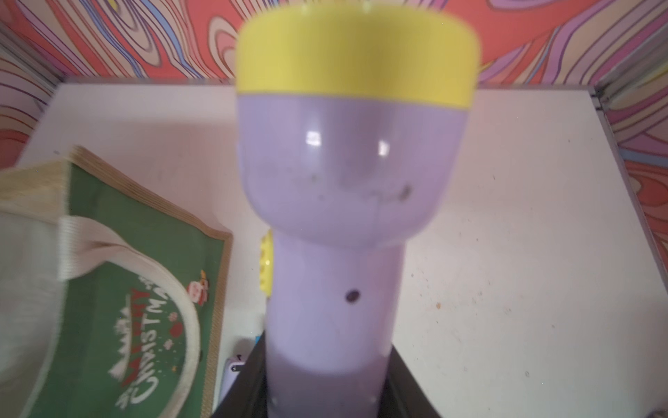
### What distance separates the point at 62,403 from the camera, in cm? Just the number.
13.5

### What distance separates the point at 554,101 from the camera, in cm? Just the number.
44.6

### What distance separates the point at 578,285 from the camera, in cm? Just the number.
34.3

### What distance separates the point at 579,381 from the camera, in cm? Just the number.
30.5

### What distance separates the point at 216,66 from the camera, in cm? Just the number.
50.6

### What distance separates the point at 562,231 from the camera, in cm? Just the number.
37.0

